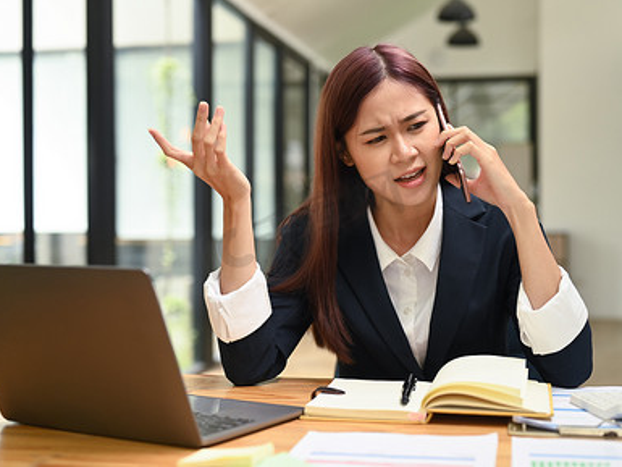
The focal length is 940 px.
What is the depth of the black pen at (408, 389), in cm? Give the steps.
Edge pixels: (413, 374), (401, 405)
Actual span parallel to the image plane ≈ 4.7 cm
Apparent span = √((413 − 401)² + (405 − 374)²) = 33 px
Depth = focal length × actual span / apparent span = 940 × 4.7 / 33 = 133.9 cm
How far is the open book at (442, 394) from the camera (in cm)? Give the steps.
Edge pixels: (303, 407), (552, 398)
Actual span parallel to the image plane ≈ 33.3 cm
Apparent span = √((552 − 303)² + (407 − 398)²) = 249 px
Depth = focal length × actual span / apparent span = 940 × 33.3 / 249 = 125.7 cm
